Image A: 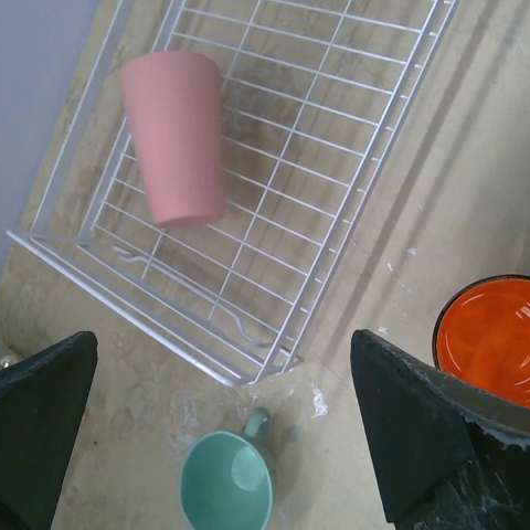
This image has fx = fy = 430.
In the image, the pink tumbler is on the left.
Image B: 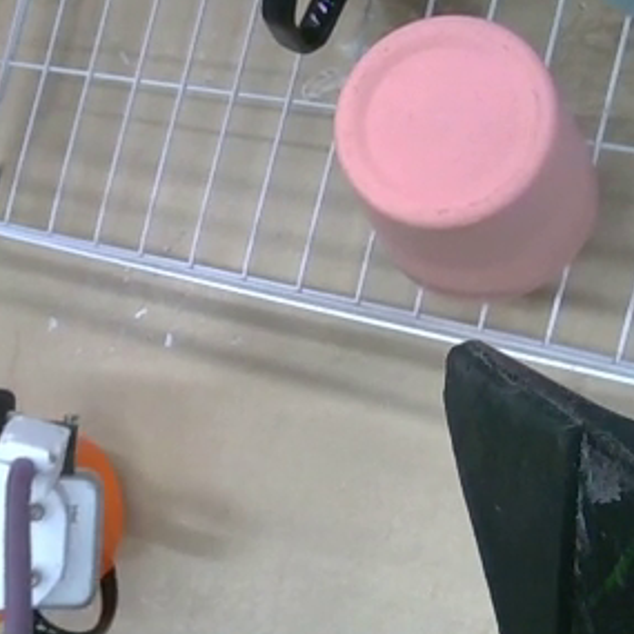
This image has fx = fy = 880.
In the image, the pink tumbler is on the right.
